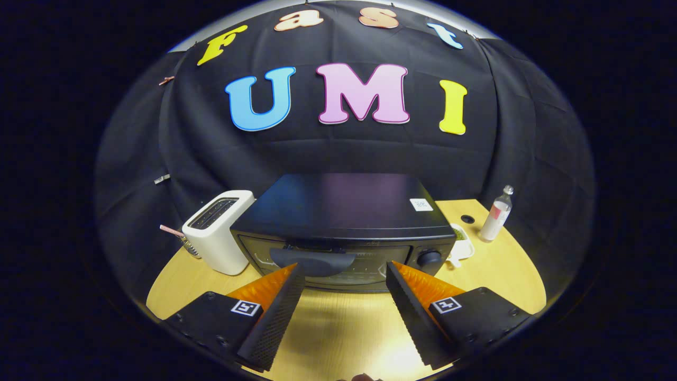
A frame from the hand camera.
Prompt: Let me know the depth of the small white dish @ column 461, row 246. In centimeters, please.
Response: It's 34.6 cm away.

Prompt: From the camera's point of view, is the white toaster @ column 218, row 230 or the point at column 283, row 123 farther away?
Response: The point at column 283, row 123 is further.

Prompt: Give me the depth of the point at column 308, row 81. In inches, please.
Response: It's about 21.6 in away.

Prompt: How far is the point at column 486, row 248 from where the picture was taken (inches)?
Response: Maybe 12.8 in.

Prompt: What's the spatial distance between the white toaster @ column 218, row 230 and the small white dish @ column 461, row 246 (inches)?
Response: Looks like 21.5 in.

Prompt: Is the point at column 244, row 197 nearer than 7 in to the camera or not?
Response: no

